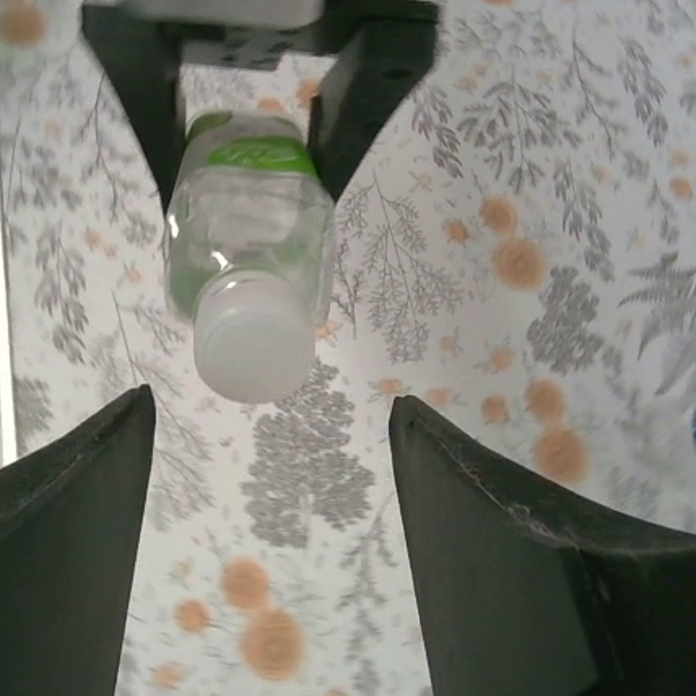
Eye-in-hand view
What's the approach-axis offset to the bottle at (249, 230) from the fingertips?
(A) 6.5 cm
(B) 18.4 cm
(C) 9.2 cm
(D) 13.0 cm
(A)

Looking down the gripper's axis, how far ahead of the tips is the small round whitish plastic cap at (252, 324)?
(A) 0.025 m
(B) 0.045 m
(A)

